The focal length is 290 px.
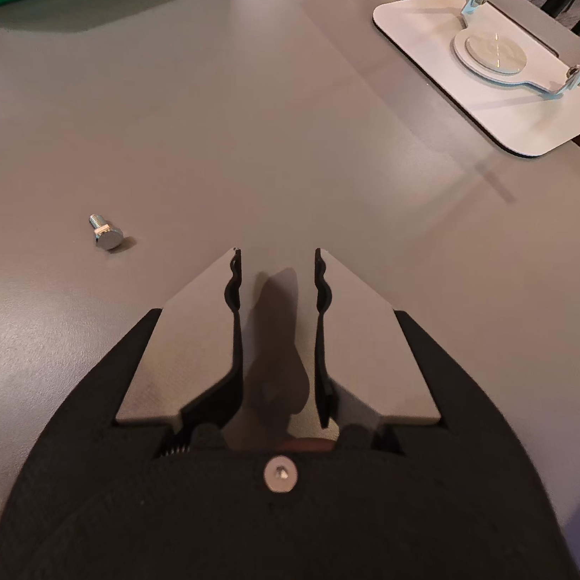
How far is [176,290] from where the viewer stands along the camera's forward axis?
0.160 meters

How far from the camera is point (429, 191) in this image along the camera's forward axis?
0.218 metres

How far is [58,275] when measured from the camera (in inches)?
5.98

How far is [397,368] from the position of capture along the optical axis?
76 millimetres

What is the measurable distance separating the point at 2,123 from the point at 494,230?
35.1 cm

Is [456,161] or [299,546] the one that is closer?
[299,546]

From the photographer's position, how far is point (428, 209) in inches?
8.34

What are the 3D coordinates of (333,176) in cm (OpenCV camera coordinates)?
(3.1, -8.4, 20.8)

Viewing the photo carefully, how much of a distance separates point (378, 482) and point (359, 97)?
28.3 centimetres

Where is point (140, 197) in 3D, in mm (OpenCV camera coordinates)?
(-96, -59, 176)

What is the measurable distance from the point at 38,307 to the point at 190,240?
0.086 metres

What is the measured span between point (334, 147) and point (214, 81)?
11.3 centimetres

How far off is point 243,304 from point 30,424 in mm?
112

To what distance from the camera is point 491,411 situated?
6.7cm

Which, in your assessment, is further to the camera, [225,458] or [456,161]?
[456,161]

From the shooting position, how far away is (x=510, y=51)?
0.288 metres

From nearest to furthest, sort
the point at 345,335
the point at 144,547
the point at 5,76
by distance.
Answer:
1. the point at 144,547
2. the point at 345,335
3. the point at 5,76

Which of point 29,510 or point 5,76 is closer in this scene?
point 29,510

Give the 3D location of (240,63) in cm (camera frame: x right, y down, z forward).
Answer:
(-4.3, -19.6, 23.5)

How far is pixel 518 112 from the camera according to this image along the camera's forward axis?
10.49 inches

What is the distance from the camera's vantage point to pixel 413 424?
0.212 ft

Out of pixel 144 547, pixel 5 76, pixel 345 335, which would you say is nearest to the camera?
pixel 144 547

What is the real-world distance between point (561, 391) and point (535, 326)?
0.128 ft
